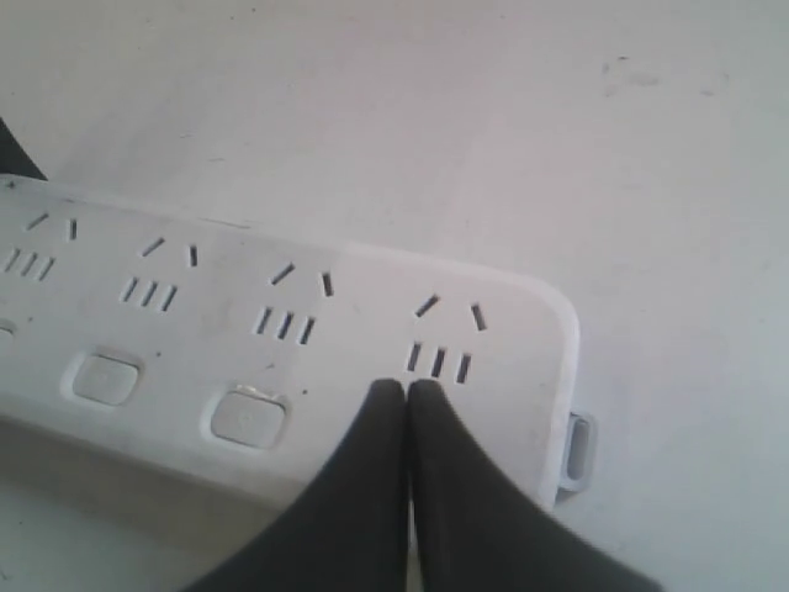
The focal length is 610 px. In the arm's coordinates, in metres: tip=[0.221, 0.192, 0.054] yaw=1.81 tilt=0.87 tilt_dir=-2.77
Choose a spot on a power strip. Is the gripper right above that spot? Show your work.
Power strip: pixel (297, 347)
Where the gripper would land: (413, 474)
Offset right in the picture ≈ -0.023 m
Offset up in the picture ≈ 0.022 m
Picture right, in the arm's axes = (cos(yaw), sin(yaw)) = (cos(1.81), sin(1.81)) = (-0.237, 0.972)
Picture up, in the arm's axes = (-sin(yaw), cos(yaw)) = (-0.972, -0.237)
Move = offset right · picture right + offset up · picture up = -0.023 · (-0.237, 0.972) + 0.022 · (-0.972, -0.237) = (-0.016, -0.028) m
Goal = tip + move = (0.221, 0.192) + (-0.016, -0.028) = (0.205, 0.164) m
Distance to move = √((-0.016)² + (-0.028)²) = 0.032 m
Lined up (within 0.02 m)? 0.032 ≥ 0.02, so no
